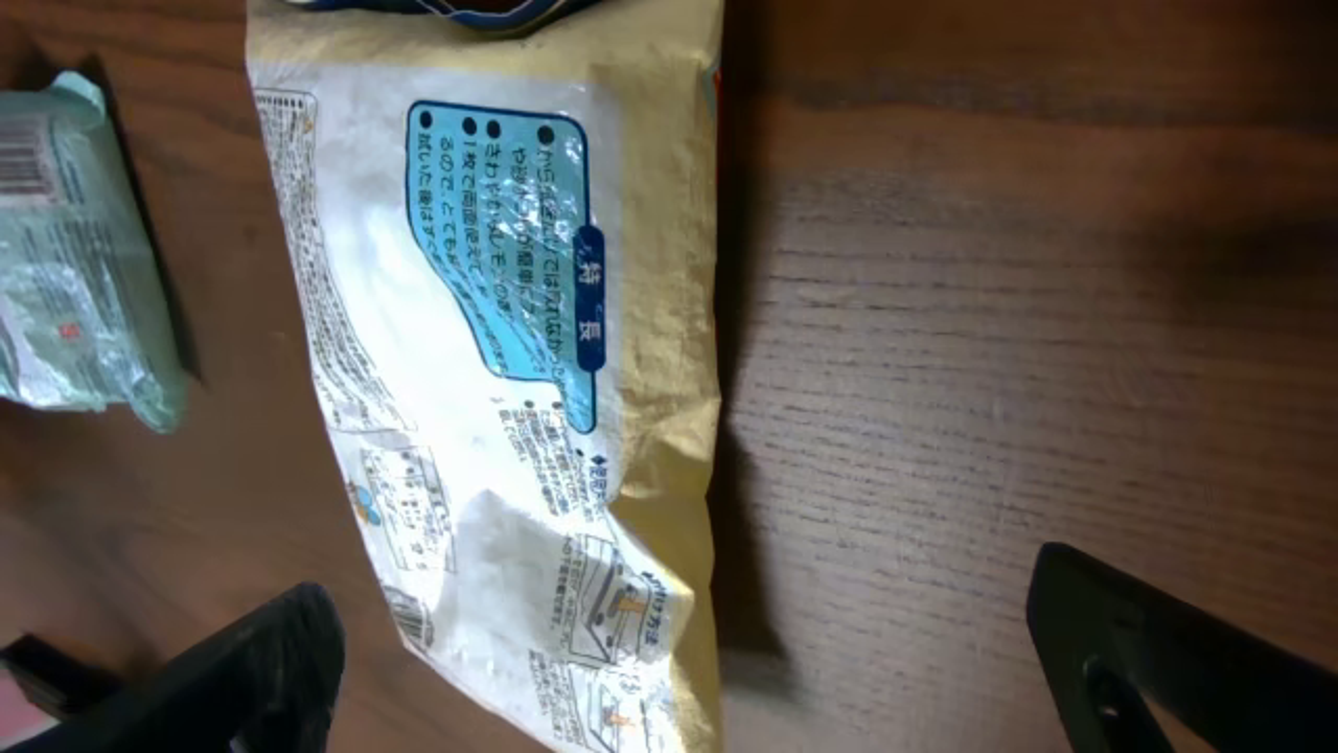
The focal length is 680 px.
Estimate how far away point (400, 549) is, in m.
0.196
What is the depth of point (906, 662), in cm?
17.6
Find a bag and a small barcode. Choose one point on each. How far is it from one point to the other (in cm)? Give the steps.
Bag: at (502, 358), depth ≈ 13.4 cm
Small barcode: at (408, 613), depth ≈ 20.7 cm
Offset in the image plane ≈ 8.9 cm
Depth offset = 20.7 − 13.4 = 7.3 cm
Distance = √(offset in the image plane² + depth offset²) = √(8.9² + 7.3²) = 11.5 cm
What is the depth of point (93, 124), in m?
0.214
